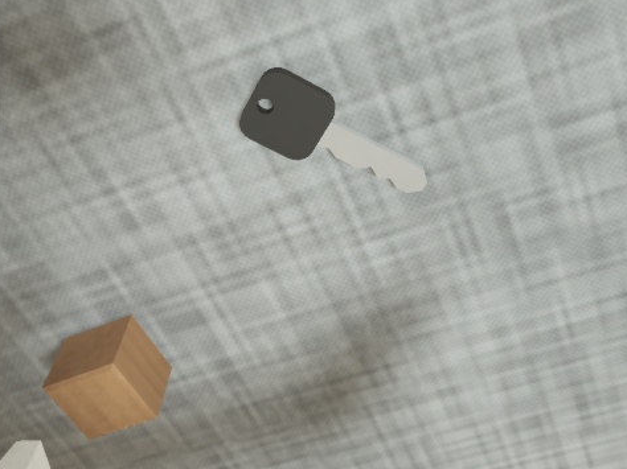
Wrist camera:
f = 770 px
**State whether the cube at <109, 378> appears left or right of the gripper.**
Left

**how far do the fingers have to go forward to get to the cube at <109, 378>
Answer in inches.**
Around 2.6 in

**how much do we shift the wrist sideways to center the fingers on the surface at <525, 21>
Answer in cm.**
Right 4.0 cm

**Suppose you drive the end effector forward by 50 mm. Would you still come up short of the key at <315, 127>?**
Yes

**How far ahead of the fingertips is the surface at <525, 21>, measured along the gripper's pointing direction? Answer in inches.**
Around 3.6 in

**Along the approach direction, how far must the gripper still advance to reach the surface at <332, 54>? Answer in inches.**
Around 3.6 in

